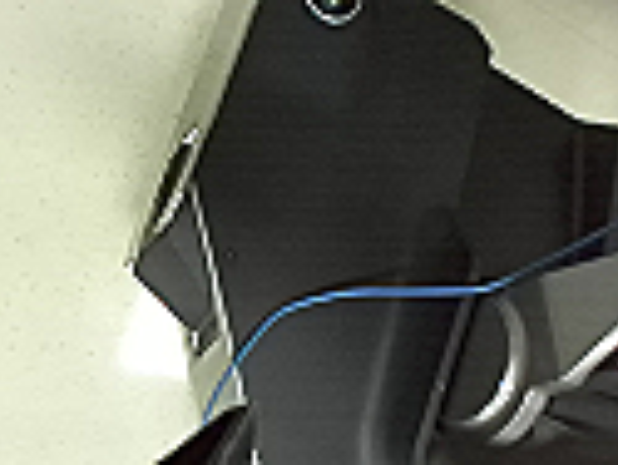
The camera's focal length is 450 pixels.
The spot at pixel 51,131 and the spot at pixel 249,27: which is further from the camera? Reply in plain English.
The spot at pixel 51,131, by depth.
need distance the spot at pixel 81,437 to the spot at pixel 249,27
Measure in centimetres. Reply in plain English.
roughly 57.1 cm
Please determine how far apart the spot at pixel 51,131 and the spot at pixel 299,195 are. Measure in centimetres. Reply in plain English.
The distance is about 42.1 cm.
